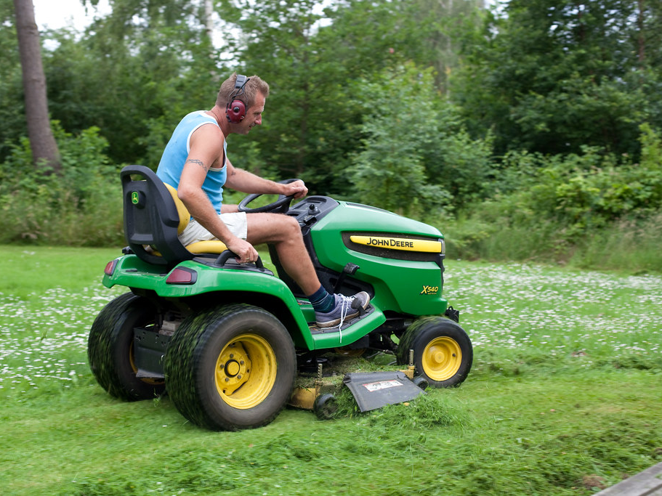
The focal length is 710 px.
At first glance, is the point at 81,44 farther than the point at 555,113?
Yes

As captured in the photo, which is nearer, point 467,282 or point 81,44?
point 467,282

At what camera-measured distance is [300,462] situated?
3.06 meters

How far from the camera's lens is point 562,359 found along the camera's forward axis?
16.7 feet

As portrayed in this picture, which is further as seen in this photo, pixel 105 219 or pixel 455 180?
pixel 455 180

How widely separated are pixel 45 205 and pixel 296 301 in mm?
9247

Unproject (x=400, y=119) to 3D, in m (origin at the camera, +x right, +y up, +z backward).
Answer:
(1.30, 2.41, -13.36)

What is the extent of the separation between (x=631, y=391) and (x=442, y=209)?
877cm

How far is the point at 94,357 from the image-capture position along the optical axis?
4168 millimetres

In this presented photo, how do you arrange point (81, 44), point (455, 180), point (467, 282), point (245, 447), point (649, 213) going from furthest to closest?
point (81, 44), point (455, 180), point (649, 213), point (467, 282), point (245, 447)

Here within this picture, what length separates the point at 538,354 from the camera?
205 inches

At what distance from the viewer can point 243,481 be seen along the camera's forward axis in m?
2.84

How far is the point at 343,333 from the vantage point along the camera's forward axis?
409 centimetres

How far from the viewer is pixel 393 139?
1301 cm

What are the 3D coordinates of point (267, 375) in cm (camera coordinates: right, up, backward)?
(-33, -67, -375)

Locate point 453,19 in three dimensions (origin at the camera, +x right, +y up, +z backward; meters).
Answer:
(3.83, 7.13, -22.20)

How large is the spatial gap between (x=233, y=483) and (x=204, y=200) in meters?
1.34

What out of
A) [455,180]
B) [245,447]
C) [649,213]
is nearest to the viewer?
[245,447]

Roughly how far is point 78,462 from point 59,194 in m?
10.2

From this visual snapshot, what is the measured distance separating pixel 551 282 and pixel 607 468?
578cm

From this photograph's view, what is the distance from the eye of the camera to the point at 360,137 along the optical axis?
52.4ft

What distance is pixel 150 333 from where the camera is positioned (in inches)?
154

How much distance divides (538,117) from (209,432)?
13.9m
